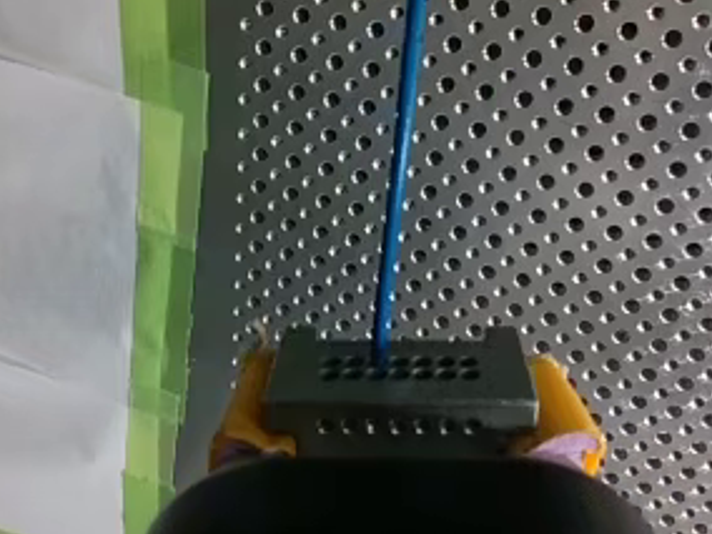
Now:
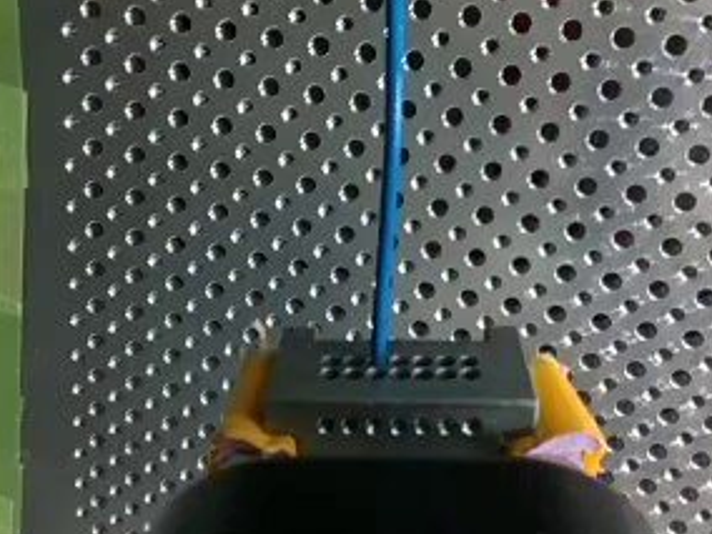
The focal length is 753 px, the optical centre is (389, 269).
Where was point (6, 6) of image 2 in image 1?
[195, 3]
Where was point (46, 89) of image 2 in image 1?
[225, 71]
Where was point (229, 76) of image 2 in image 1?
[375, 67]
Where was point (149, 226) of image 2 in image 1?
[302, 186]
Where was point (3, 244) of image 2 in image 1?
[183, 194]
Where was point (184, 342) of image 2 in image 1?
[325, 279]
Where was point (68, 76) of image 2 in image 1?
[244, 62]
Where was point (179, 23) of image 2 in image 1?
[337, 23]
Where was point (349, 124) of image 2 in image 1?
[474, 109]
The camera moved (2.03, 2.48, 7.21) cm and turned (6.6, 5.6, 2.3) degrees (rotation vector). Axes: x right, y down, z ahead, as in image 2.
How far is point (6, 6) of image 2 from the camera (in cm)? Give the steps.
In image 1: (195, 3)
Lens distortion: small
Corrected for the turn = (195, 3) rotated by (-6.6, -5.6, -2.3) degrees = (113, 100)
Shift in x = 113 - 6 = 107 px
Pixels from centre = 113 - 389 = -276 px
Depth = (focal length * move right - pixels from centre * move ahead) / shift = (753 * 2.03 - (-276) * 7.21) / 107 = (1528.59 - (-1989.96)) / 107 = 3518.55 / 107 = 32.9 cm
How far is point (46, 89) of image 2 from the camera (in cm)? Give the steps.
In image 1: (225, 71)
Lens distortion: small
Corrected for the turn = (225, 71) rotated by (-6.6, -5.6, -2.3) degrees = (144, 166)
Shift in x = 144 - 46 = 98 px
Pixels from centre = 144 - 389 = -245 px
Depth = (focal length * move right - pixels from centre * move ahead) / shift = (753 * 2.03 - (-245) * 7.21) / 98 = (1528.59 - (-1766.45)) / 98 = 3295.04 / 98 = 33.6 cm
